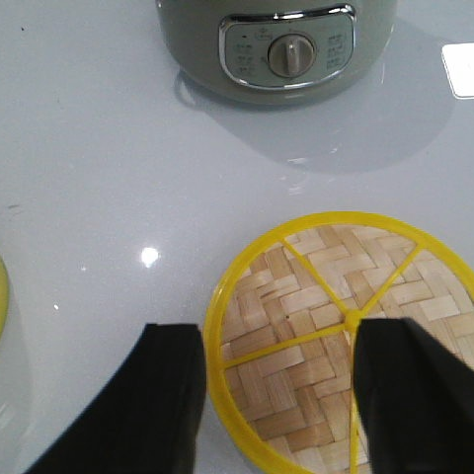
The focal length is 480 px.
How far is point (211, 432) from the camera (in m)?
0.351
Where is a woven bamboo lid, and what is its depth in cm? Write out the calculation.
Pixel: (291, 300)
Endpoints: (219, 414), (462, 262)
Span in pixels = √((462 − 219)² + (414 − 262)²) = 287 px
True span ≈ 22.2 cm
Distance from the camera = focal length × true span ÷ span in pixels = 480 × 22.2 ÷ 287 = 37.1 cm
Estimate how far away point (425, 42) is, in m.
0.557
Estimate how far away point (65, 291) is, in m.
0.411
